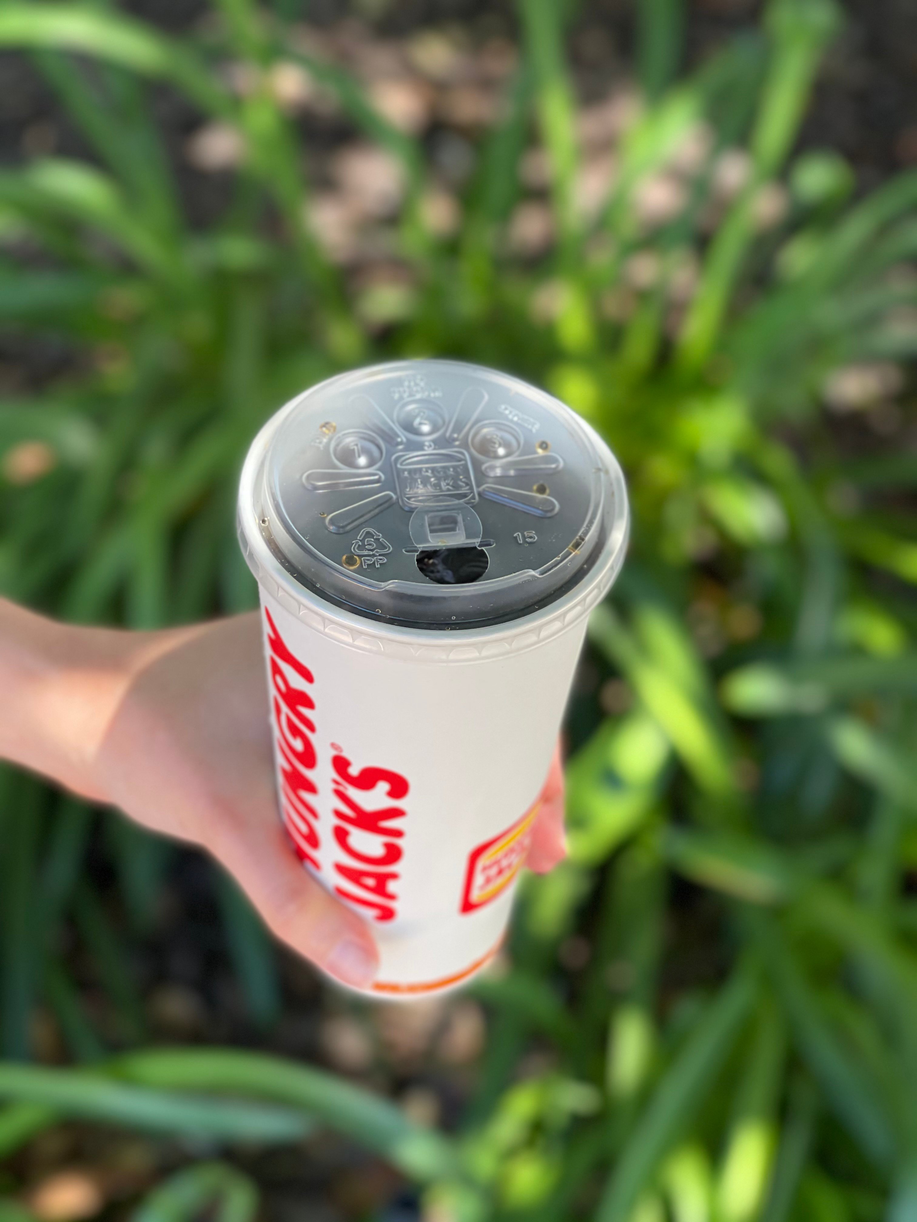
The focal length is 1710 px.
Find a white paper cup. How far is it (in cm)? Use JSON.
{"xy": [424, 649], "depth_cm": 40.8}
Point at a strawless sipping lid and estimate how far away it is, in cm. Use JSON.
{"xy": [439, 496], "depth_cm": 42.7}
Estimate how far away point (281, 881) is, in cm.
50.8
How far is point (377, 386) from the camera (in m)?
0.45
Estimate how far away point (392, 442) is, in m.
0.44
